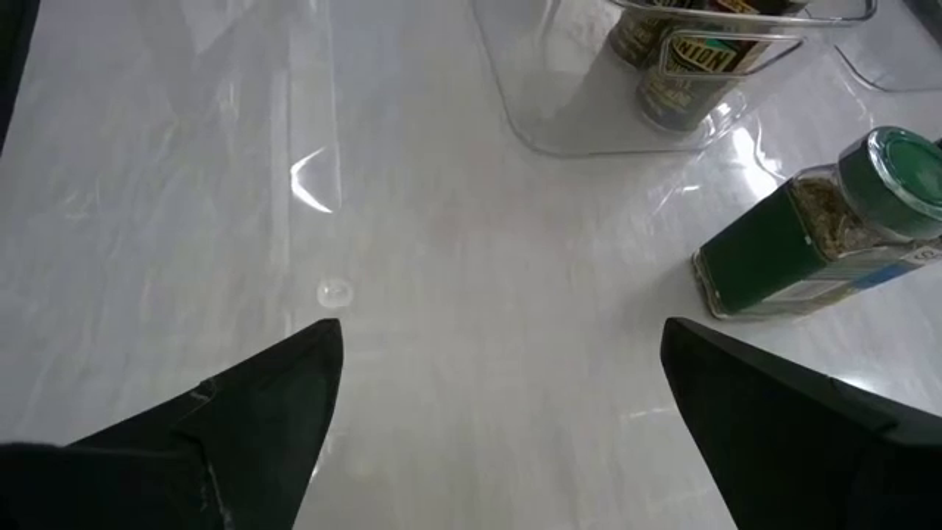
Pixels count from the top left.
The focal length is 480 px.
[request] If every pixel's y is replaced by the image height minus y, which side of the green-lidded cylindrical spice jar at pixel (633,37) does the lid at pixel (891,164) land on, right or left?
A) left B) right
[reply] B
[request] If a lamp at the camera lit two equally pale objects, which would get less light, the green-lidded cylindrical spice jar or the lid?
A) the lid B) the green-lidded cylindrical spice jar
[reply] B
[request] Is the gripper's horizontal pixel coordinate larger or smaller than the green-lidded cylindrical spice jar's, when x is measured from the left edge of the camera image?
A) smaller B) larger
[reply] A
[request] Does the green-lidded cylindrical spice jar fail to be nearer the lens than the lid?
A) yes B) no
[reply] A
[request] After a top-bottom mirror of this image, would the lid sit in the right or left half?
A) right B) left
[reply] A
